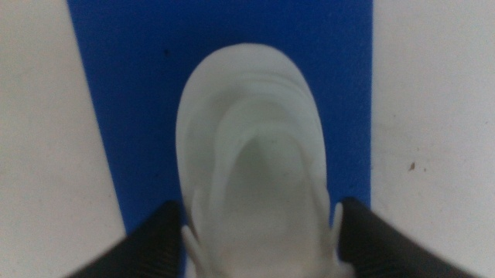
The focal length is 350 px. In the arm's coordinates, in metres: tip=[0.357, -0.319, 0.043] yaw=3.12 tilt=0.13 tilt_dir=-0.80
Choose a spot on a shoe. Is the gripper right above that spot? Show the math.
Shoe: pixel (255, 147)
Spot straight below the gripper: (262, 222)
Gap right in the picture ~ -0.002 m
Gap up in the picture ~ 0.025 m
Picture right, in the arm's axes = (cos(yaw), sin(yaw)) = (cos(3.12), sin(3.12)) = (-1.000, 0.022)
Picture up, in the arm's axes = (-sin(yaw), cos(yaw)) = (-0.022, -1.000)
Move = gap right * picture right + gap up * picture up = -0.002 * (-1.000, 0.022) + 0.025 * (-0.022, -1.000) = (0.001, -0.025) m
New position = tip + move = (0.357, -0.319) + (0.001, -0.025) = (0.358, -0.344) m
Distance to move = sqrt(0.001**2 + (-0.025)**2) = 0.025 m
Lined up (within 0.02 m)? 0.025 >= 0.02, so no
